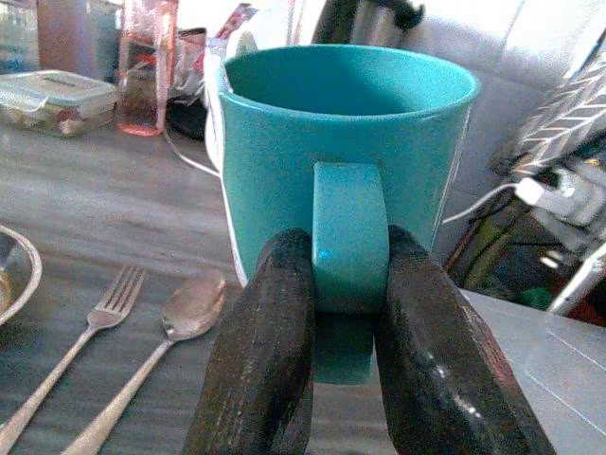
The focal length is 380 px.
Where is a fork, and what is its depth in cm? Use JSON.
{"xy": [110, 312], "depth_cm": 27.6}
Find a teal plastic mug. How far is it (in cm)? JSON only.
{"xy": [339, 137], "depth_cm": 8.7}
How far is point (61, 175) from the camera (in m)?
0.436
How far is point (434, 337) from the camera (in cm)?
5.9
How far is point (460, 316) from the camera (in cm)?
6.2
